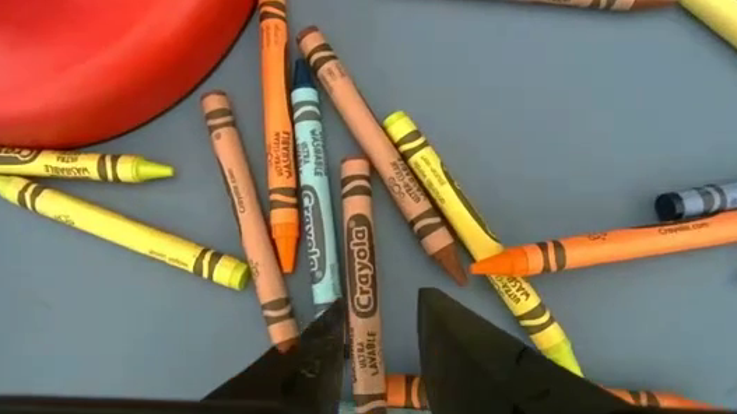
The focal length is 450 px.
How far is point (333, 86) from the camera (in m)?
0.14
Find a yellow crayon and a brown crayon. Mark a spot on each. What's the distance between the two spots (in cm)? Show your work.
Yellow crayon: pixel (53, 204), depth: about 13.6 cm
Brown crayon: pixel (414, 204), depth: about 13.0 cm
Difference across the image: about 10.8 cm
Depth difference = 13.6 - 13.0 = 0.6 cm
Straight-line distance = sqrt(difference across the image^2 + depth difference^2) = sqrt(10.8^2 + 0.6^2) = 10.8 cm
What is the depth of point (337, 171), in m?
0.14
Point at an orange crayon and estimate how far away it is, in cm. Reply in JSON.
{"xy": [277, 87], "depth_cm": 13.7}
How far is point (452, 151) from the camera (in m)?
0.14
